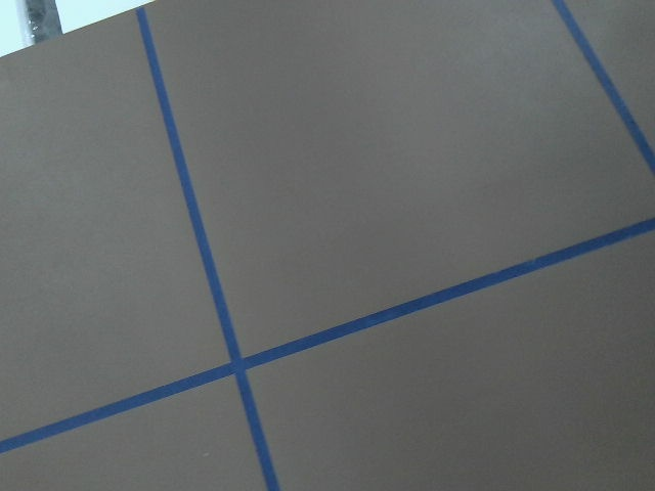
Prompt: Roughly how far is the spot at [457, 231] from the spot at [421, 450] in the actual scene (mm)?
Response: Approximately 181 mm.

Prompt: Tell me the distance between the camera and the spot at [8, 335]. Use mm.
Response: Approximately 428 mm.

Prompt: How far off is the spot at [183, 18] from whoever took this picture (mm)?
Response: Approximately 492 mm.

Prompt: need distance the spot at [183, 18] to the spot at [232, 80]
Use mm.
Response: Approximately 94 mm.

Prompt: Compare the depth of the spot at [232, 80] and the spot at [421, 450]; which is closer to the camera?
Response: The spot at [421, 450].

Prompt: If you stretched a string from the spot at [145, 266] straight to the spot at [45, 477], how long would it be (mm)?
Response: Approximately 193 mm.

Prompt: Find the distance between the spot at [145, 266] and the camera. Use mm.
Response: Approximately 431 mm.

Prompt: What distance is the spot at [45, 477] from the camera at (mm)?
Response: Approximately 396 mm.

